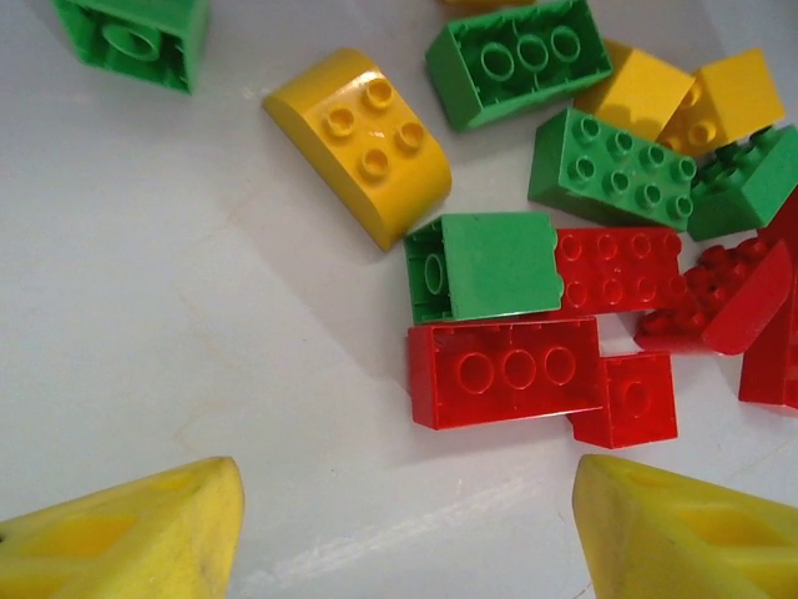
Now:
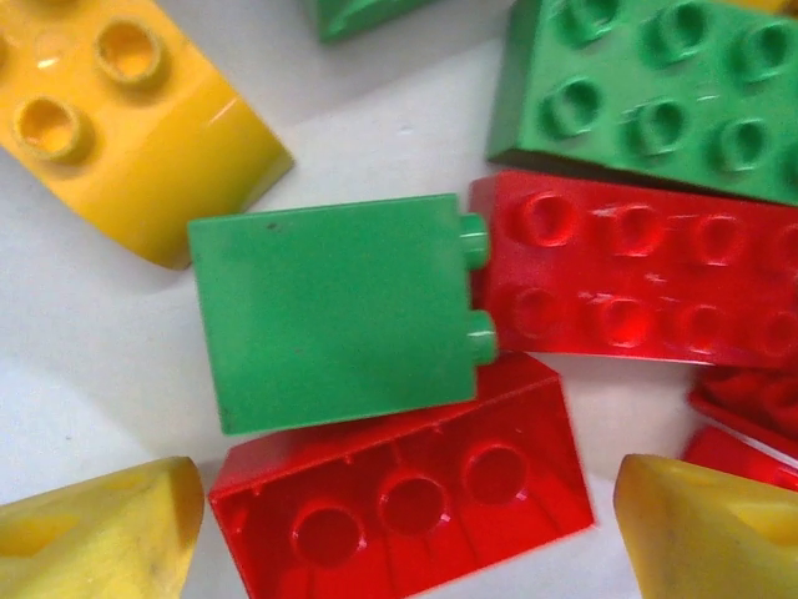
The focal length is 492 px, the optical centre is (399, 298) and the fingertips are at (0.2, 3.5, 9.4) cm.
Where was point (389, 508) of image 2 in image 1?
[507, 367]
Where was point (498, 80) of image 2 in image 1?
[532, 161]
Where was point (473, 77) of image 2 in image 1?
[520, 159]
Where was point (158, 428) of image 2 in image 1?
[354, 339]
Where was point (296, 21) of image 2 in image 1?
[441, 123]
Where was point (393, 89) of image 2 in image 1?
[483, 160]
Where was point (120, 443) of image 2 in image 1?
[330, 346]
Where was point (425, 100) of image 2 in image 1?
[498, 168]
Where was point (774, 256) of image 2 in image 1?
[665, 251]
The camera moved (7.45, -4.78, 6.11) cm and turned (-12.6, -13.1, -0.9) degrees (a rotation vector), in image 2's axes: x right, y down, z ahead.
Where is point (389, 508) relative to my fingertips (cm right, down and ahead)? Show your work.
Match in image 1: (507, 367)
Lens distortion: small
Without the rotation = (507, 367) rotated by (12.6, 13.1, 0.9) degrees = (632, 262)
Disparity in y = 262 - 508 = -246 px
Pixels from centre = 262 - 298 = -36 px
Depth = (focal length × move down - pixels from centre × move ahead) / disparity = (492 × (-4.78) - (-36) × 6.11) / (-246) = (-2351.76 - (-219.96)) / (-246) = -2131.8 / (-246) = 8.7 cm
Right of the camera = (x - centre x) × depth / focal length = (389 - 399) × 8.7 / 492 = -0.2 cm
Down from the camera = (y - centre y) × depth / focal length = (508 - 298) × 8.7 / 492 = 3.7 cm
Offset = (right, down, depth) - fingertips = (-0.2, 3.7, 8.7) - (0.2, 3.5, 9.4) = (-0.4, 0.2, -0.7) cm
Between the fingers? yes
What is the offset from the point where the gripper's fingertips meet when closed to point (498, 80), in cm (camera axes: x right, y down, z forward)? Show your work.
Match in image 1: (532, 161)
Lens distortion: small
Without the rotation = (532, 161) rotated by (12.6, 13.1, 0.9) degrees = (688, 16)
Disparity in x = 688 - 498 = 190 px
Pixels from centre = 688 - 399 = 289 px
Depth = (focal length × move right - pixels from centre × move ahead) / disparity = (492 × 7.45 - 289 × 6.11) / 190 = (3665.4 - 1765.79) / 190 = 1899.61 / 190 = 10.0 cm
Right of the camera = (x - centre x) × depth / focal length = (498 - 399) × 10.0 / 492 = 2.0 cm
Down from the camera = (y - centre y) × depth / focal length = (80 - 298) × 10.0 / 492 = -4.4 cm
Offset = (right, down, depth) - fingertips = (2.0, -4.4, 10.0) - (0.2, 3.5, 9.4) = (1.8, -7.9, 0.6) cm
Between the fingers? no
